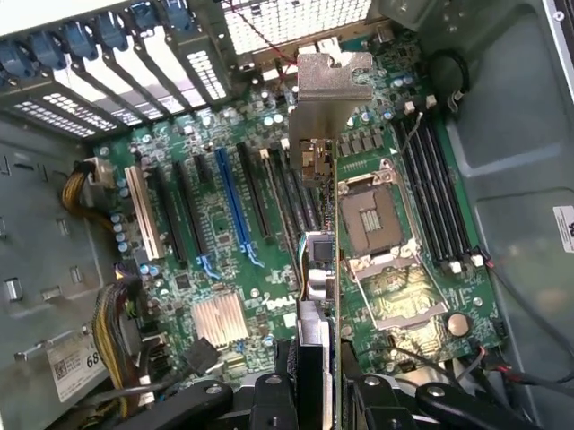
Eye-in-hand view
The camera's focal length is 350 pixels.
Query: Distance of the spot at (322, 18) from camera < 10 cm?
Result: No.
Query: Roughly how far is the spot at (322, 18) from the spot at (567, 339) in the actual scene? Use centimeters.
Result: 29.5 cm.
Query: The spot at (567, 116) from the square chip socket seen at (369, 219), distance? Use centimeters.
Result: 16.6 cm.
